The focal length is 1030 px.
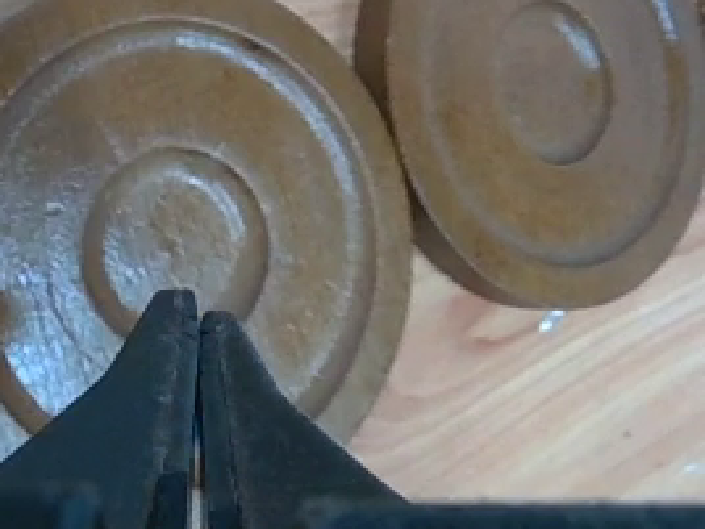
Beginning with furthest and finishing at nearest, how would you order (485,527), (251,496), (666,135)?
(666,135) > (251,496) > (485,527)

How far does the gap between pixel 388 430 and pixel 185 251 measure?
0.225 ft

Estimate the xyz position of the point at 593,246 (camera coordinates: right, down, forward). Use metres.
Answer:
(0.058, -0.005, 0.264)

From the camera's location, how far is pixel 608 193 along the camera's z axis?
0.880 ft

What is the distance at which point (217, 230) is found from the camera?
0.205 metres

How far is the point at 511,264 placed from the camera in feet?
0.804

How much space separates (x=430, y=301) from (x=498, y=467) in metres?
0.045

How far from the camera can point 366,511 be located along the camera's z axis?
35 millimetres

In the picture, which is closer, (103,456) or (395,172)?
(103,456)

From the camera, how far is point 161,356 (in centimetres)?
11.4

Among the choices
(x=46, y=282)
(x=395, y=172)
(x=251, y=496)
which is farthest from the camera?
(x=395, y=172)

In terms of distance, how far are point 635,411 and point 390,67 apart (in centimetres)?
12.2

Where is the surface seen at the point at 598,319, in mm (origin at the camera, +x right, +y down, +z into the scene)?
(63, 14, 279)

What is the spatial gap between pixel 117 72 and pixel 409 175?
70mm

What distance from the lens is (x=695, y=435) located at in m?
0.301

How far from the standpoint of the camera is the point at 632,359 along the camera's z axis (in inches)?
11.31

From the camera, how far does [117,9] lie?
188 millimetres

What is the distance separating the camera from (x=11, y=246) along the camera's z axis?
0.179 metres

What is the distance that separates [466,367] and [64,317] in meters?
0.106

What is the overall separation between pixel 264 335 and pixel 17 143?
0.064 m

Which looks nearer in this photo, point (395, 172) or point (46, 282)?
point (46, 282)

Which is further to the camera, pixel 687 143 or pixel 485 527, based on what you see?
pixel 687 143

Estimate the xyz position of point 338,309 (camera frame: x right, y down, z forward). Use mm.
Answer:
(-4, 9, 220)
